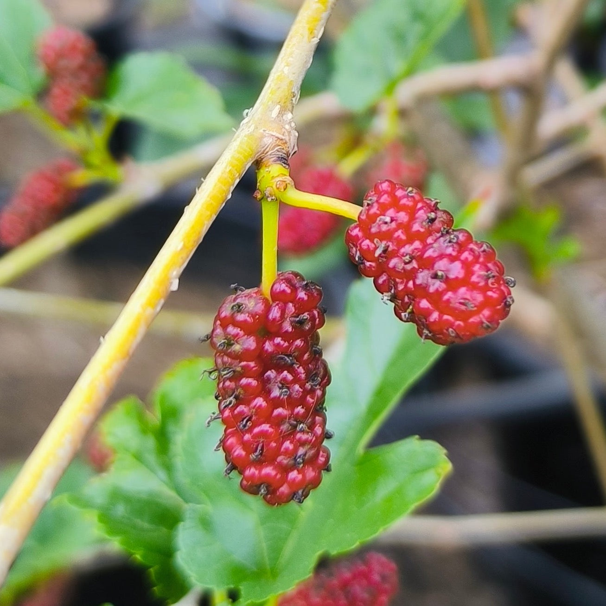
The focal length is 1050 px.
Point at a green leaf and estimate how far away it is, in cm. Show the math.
Position in the image: (241, 526)
Edges: (108, 535), (441, 350)
Size in pixels = √((441 - 108)² + (535 - 350)²) = 381 px
Real size ≈ 4.6 cm
Depth = focal length · real size / size in pixels = 1050 · 4.6 / 381 = 12.7 cm
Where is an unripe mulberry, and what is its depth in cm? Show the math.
Position in the image: (273, 388)
Edges: (277, 277), (277, 504)
Size in pixels = 504 - 277 = 227 px
Real size ≈ 2.2 cm
Depth = focal length · real size / size in pixels = 1050 · 2.2 / 227 = 10.2 cm
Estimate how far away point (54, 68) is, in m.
0.169
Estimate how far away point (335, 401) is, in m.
0.134
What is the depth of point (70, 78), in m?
0.171
